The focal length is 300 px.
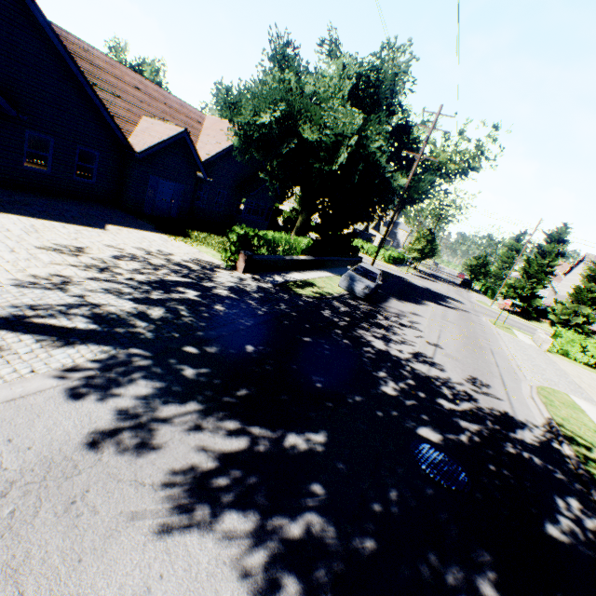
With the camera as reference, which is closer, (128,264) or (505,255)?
(128,264)

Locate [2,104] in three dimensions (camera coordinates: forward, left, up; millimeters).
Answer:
(10797, 10713, 7001)

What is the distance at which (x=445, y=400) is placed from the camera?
8.49 m

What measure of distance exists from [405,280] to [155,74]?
79541 millimetres

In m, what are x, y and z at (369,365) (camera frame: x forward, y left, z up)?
(8.89, -2.13, -2.01)

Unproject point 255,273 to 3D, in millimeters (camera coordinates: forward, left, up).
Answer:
(13797, 1962, 1143)

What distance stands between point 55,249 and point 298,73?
60.2ft

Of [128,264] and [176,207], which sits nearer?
[128,264]

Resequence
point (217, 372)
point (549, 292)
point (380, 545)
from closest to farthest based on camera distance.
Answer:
point (380, 545) < point (217, 372) < point (549, 292)

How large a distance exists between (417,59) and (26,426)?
23802 mm

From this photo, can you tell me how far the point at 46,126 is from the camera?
13.3 metres

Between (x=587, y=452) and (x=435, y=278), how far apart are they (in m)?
46.5

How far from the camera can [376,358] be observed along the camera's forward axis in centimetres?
962

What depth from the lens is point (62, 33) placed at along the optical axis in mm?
15930

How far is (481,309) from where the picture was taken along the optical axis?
32656 mm

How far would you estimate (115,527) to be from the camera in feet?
10.0

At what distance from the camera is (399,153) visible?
22.7 m

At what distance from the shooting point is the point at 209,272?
11.9 meters

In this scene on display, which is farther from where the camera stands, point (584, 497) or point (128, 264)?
point (128, 264)

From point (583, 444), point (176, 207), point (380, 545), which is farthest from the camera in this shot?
point (176, 207)

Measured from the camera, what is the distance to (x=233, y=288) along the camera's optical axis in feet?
35.8

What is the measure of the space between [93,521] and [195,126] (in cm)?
2610

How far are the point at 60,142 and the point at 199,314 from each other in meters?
13.0
